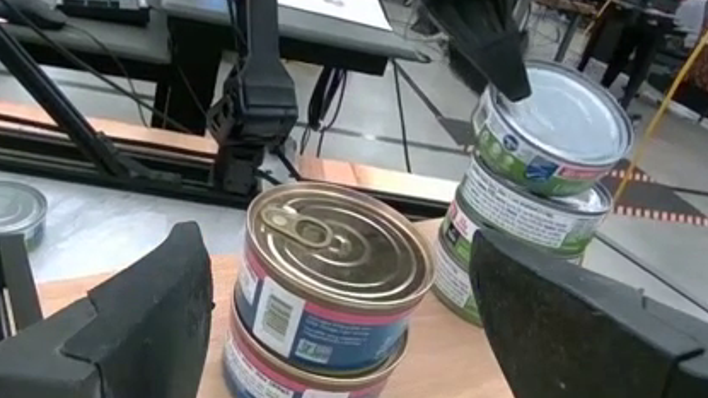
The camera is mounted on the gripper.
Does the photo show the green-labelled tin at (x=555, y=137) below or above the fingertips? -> above
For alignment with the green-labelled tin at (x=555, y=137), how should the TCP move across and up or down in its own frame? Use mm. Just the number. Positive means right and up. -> 132, -44
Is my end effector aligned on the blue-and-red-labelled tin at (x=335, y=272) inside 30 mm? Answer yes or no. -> no
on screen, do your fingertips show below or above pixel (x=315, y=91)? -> below
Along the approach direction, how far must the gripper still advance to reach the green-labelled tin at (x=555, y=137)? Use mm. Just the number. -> 198
